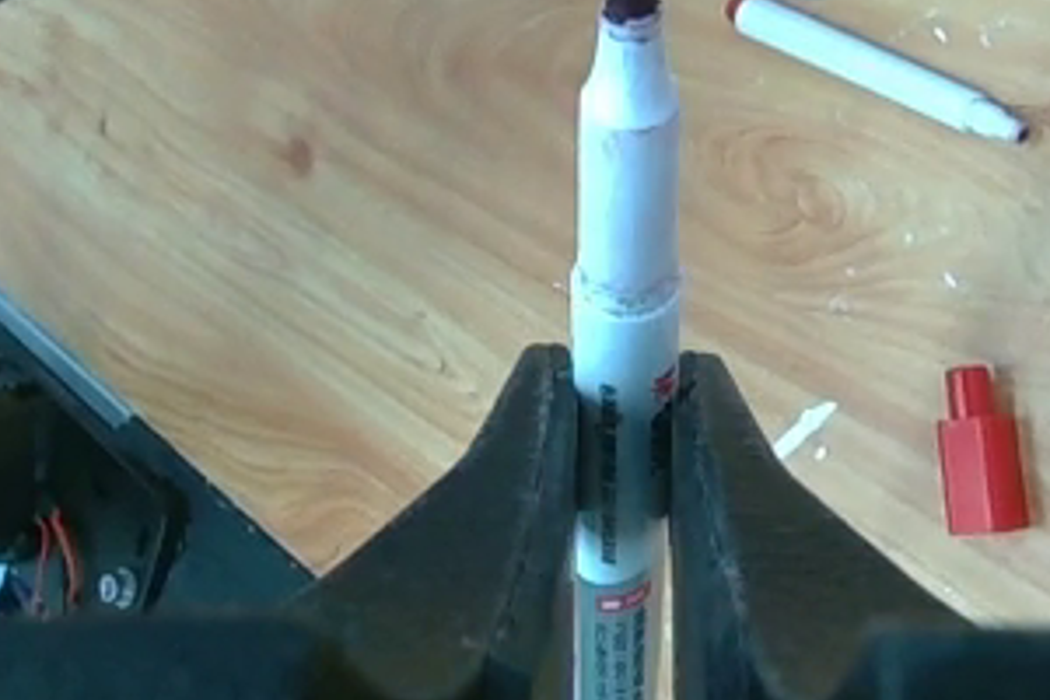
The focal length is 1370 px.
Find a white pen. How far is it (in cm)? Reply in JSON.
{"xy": [631, 103], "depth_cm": 10.4}
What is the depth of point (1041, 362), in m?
0.278
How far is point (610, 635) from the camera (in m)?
0.149
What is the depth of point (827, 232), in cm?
31.5
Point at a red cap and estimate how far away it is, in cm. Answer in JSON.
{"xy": [981, 446], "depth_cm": 27.3}
